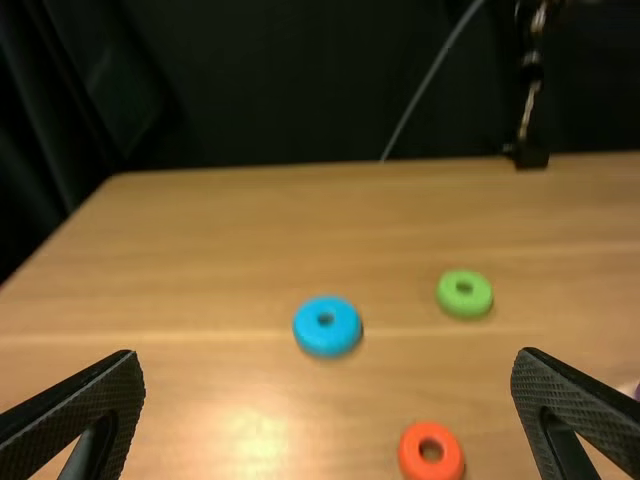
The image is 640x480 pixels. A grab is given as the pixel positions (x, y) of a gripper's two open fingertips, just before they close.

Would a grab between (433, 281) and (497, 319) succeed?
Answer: Yes

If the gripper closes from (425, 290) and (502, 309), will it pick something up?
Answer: Yes

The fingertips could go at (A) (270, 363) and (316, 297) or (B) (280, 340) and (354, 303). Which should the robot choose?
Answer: B

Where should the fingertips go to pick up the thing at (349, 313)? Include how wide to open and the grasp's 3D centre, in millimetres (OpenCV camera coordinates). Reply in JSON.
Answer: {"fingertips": [[283, 334], [371, 327]], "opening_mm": 83, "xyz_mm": [4, 87, 365]}

